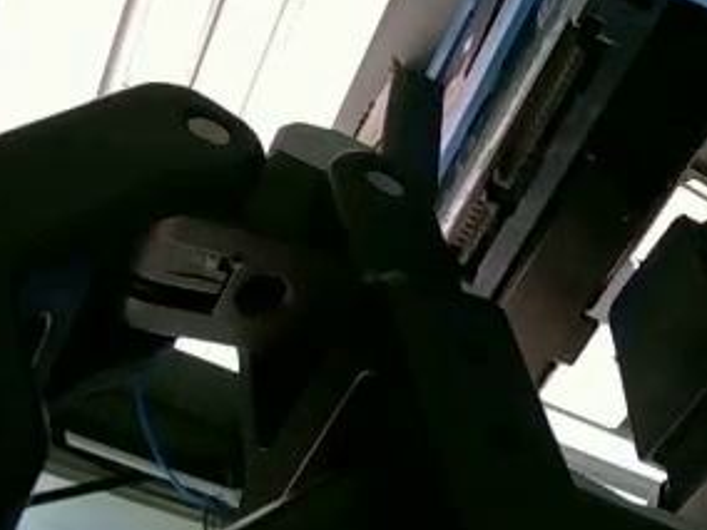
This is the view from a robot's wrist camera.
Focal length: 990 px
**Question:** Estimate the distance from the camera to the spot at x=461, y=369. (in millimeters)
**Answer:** 86 mm.

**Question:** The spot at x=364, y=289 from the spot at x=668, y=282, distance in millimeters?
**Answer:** 62 mm.

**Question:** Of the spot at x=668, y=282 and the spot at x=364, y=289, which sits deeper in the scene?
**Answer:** The spot at x=668, y=282.

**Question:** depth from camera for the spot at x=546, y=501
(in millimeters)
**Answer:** 75 mm.

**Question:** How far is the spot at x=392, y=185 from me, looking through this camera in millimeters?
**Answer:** 117 mm.

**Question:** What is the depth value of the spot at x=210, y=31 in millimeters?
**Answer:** 280 mm.

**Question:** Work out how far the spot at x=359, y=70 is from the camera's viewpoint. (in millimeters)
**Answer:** 276 mm.

